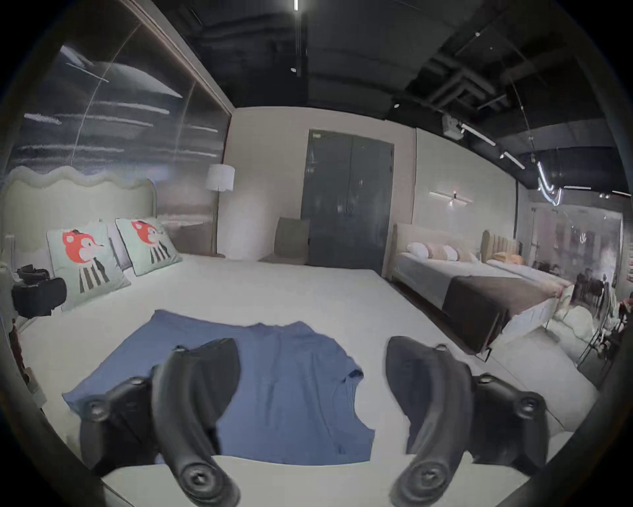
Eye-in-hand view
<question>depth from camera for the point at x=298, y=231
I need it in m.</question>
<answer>2.06</answer>
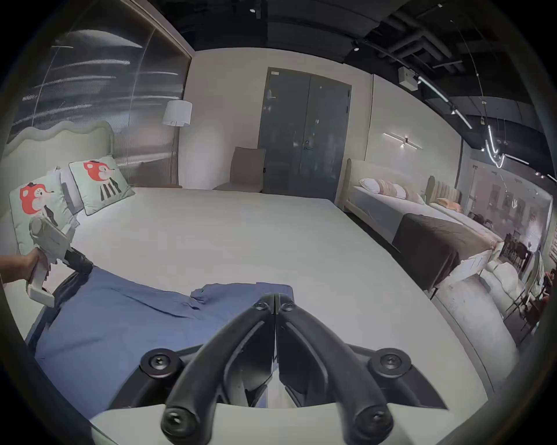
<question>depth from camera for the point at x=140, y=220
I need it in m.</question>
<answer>0.56</answer>
